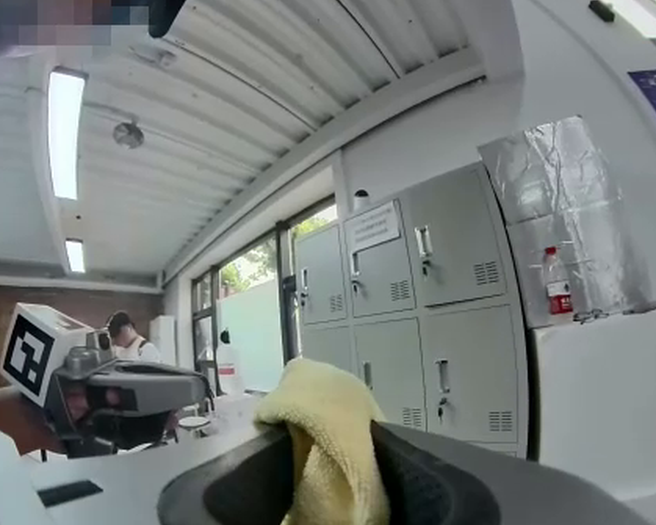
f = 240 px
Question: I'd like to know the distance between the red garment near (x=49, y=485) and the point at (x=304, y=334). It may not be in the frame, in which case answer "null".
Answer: null

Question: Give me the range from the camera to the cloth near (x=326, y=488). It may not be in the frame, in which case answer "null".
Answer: 6 centimetres

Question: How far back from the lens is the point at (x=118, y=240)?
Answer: 288 centimetres

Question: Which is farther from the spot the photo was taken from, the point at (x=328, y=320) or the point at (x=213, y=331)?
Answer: the point at (x=213, y=331)

